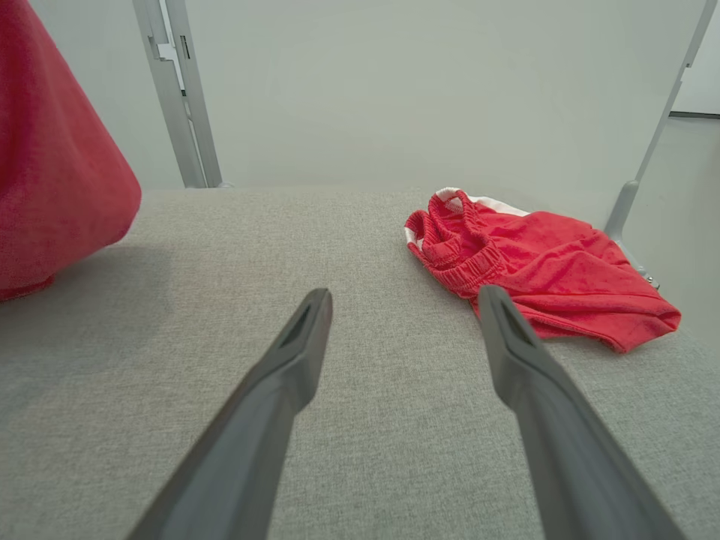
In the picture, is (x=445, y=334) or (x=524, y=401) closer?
(x=524, y=401)

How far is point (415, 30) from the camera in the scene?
2.107ft

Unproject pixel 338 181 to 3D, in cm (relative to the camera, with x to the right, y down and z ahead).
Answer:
(-4.6, -18.9, 79.8)

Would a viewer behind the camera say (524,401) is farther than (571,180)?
No

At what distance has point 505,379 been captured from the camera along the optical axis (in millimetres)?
82

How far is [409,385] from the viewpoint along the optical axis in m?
0.22

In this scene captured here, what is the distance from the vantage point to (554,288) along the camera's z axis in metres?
0.26

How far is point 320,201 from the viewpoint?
0.42 meters

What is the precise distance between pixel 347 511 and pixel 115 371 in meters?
0.15

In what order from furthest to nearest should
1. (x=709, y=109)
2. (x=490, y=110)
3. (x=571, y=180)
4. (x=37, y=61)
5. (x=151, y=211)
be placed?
(x=709, y=109) > (x=571, y=180) > (x=490, y=110) > (x=151, y=211) > (x=37, y=61)

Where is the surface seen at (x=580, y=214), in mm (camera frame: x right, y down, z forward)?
(554, -141, 882)

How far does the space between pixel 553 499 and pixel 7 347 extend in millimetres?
302

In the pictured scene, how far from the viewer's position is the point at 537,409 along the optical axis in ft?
0.23

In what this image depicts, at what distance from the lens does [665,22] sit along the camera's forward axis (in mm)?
637

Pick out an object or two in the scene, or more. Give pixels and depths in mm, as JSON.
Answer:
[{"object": "hanging garment", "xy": [3, 151], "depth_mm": 183}]

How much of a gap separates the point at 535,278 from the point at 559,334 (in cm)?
4.1

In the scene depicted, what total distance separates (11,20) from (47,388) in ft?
0.60

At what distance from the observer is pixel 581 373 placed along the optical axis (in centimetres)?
22.5
